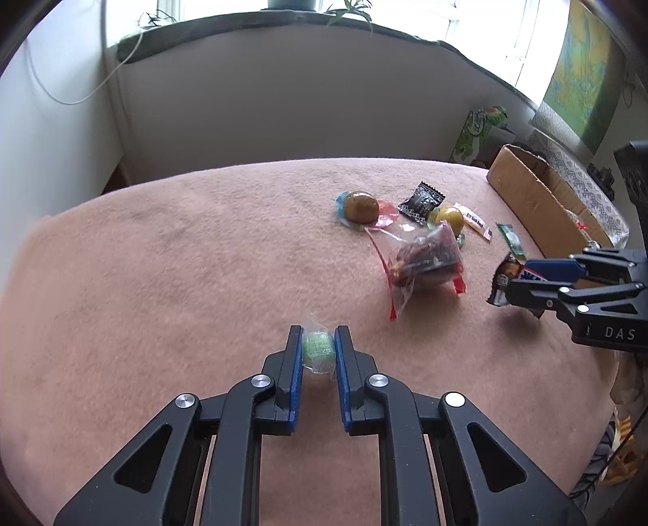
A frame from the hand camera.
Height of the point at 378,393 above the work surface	1.9 in
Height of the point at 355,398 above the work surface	1.8 in
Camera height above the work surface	5.1 in
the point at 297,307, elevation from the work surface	0.0 in
